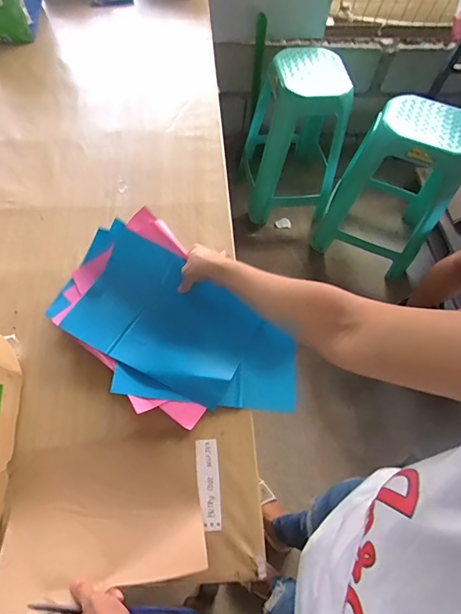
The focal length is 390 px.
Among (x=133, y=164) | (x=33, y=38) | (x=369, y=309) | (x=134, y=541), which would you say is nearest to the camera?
(x=369, y=309)

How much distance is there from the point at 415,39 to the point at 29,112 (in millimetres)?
1975

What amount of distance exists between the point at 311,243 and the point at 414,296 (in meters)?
0.60

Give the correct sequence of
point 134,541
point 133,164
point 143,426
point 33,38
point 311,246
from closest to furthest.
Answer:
point 134,541
point 143,426
point 133,164
point 33,38
point 311,246

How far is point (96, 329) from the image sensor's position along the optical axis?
61.0cm

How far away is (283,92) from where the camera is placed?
1.56 m

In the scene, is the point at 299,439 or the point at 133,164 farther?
the point at 299,439

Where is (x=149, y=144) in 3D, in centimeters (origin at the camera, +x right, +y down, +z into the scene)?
(-18.6, -36.9, 86.7)

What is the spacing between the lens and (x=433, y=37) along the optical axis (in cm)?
199.0

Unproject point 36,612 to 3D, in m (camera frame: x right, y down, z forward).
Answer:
(-0.211, 0.331, 0.412)

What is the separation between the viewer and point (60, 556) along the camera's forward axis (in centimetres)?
46.9

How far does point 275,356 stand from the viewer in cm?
61.3

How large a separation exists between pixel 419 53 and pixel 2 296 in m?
2.27

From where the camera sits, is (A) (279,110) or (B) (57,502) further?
(A) (279,110)

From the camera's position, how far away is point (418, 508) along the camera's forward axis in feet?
0.79

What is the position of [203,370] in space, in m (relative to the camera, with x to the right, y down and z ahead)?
(-0.043, 0.099, 0.605)

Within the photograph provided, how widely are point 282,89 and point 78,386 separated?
1444 mm

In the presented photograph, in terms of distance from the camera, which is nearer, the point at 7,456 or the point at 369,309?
the point at 369,309

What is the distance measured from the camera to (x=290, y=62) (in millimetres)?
1575

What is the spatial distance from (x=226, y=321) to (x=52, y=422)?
1.021ft

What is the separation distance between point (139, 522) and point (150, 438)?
0.11 m

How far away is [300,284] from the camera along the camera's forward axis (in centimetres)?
45.7

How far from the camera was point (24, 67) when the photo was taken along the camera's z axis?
1.03 meters
